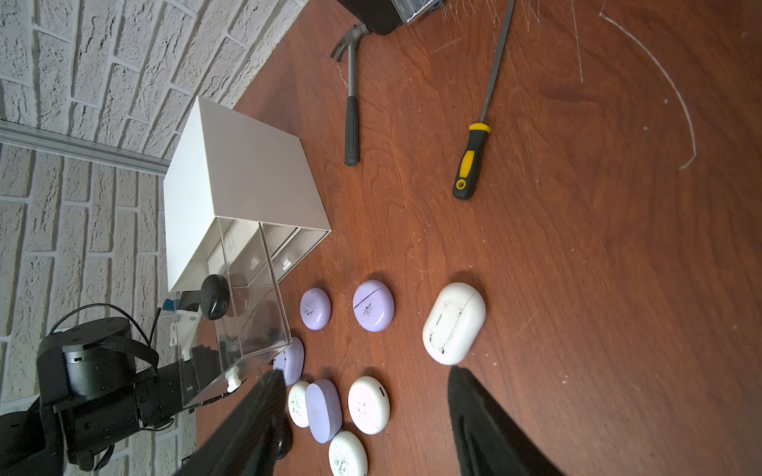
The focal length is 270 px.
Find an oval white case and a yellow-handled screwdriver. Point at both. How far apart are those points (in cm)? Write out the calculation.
Oval white case: pixel (458, 311), depth ≈ 21.2 cm
Yellow-handled screwdriver: pixel (464, 187), depth ≈ 22.7 cm
Difference in the image plane ≈ 9.5 cm
Depth difference = 22.7 - 21.2 = 1.5 cm
Straight-line distance = sqrt(difference in the image plane^2 + depth difference^2) = sqrt(9.5^2 + 1.5^2) = 9.6 cm
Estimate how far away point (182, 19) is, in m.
0.471
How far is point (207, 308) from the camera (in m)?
0.275
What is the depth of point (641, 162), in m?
0.167
